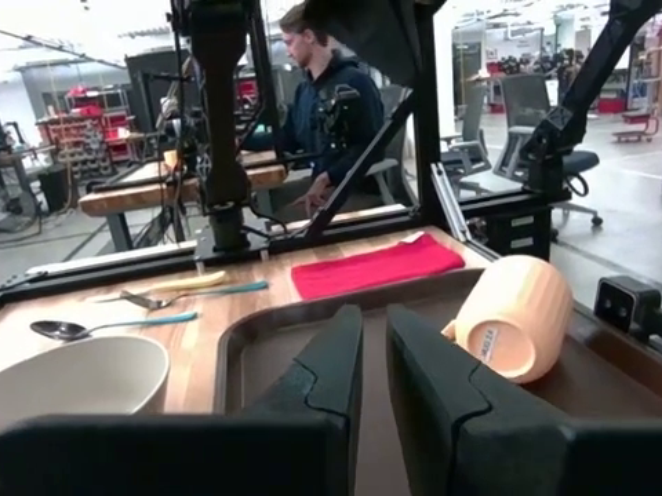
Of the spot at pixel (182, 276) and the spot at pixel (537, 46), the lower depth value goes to the spot at pixel (182, 276).
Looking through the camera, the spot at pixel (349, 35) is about 1 foot away.
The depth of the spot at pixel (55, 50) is 15 feet.
